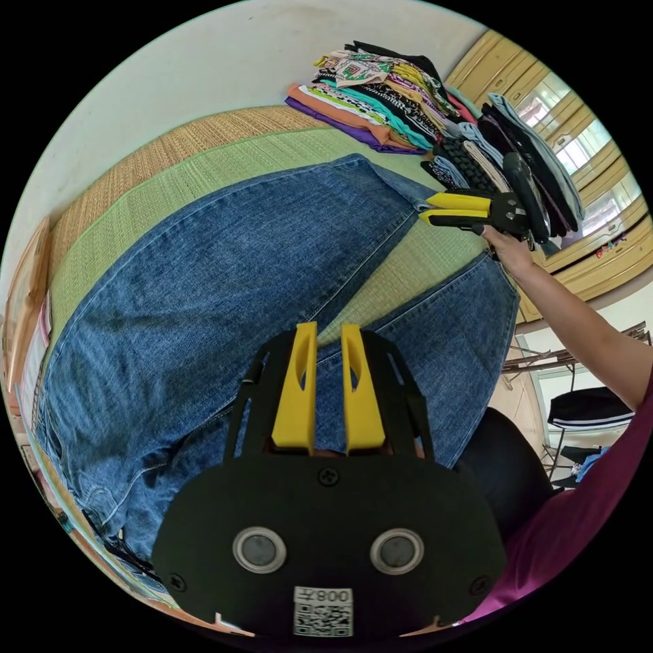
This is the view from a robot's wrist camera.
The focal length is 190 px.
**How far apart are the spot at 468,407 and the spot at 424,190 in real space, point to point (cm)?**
59 cm

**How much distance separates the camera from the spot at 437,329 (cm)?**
30 cm

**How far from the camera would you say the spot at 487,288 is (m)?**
0.39 m

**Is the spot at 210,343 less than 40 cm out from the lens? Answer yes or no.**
yes

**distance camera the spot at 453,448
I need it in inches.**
10 in

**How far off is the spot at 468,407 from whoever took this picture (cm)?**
29 cm

